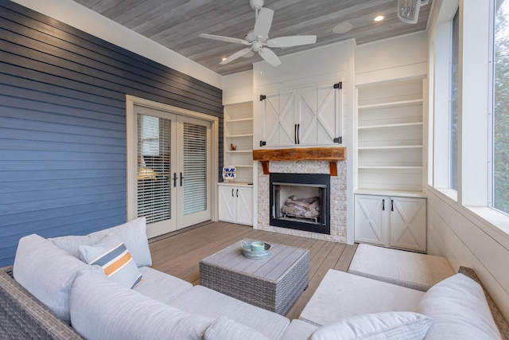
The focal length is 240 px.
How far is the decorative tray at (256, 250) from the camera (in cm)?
221.9
